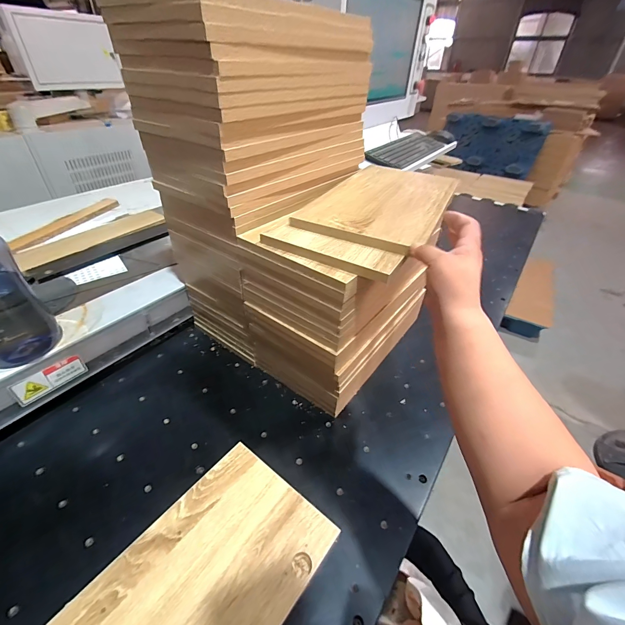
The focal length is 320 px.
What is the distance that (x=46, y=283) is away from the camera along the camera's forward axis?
2.211 ft

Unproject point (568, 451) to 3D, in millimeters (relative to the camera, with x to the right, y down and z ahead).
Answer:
(234, 127, 293)

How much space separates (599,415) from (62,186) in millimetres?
3426

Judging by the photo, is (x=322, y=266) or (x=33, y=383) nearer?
(x=322, y=266)

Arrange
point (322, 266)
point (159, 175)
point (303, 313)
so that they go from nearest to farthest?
point (322, 266) → point (303, 313) → point (159, 175)

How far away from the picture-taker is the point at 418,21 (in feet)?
3.445

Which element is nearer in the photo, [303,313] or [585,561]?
[585,561]

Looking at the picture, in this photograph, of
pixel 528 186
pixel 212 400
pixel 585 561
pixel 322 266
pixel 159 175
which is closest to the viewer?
pixel 585 561

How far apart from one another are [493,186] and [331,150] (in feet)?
6.169

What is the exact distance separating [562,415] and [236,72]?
2.309m

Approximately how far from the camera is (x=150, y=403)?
0.588m

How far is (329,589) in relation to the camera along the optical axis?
39.1cm

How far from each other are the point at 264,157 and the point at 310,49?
167 millimetres

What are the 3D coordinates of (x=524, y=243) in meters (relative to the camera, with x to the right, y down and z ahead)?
(0.719, -0.235, 1.089)

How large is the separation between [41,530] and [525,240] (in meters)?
1.394

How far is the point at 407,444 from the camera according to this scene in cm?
54.1

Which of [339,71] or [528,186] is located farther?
[528,186]

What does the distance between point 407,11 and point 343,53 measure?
74.8 centimetres

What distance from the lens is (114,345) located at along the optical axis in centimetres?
60.4

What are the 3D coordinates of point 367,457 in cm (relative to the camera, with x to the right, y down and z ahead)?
(8.9, 23.5, 52.0)

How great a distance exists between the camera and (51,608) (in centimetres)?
36.7

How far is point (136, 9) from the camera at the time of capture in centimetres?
37.8

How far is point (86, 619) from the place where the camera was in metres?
0.350
